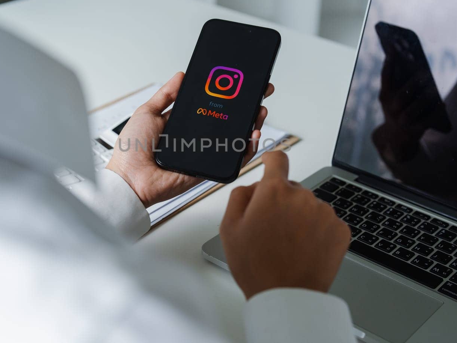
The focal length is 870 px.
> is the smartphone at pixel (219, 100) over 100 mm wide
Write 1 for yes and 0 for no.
0
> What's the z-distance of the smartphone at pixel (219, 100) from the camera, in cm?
Around 81.2 cm.
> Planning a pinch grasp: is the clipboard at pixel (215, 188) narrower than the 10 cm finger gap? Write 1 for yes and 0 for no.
0
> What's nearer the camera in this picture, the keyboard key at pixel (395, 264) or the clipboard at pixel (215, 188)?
Closer: the keyboard key
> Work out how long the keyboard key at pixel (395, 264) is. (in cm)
I'd put the keyboard key at pixel (395, 264) at 8.0 cm.
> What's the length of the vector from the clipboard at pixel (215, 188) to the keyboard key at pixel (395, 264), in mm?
Just about 194 mm.
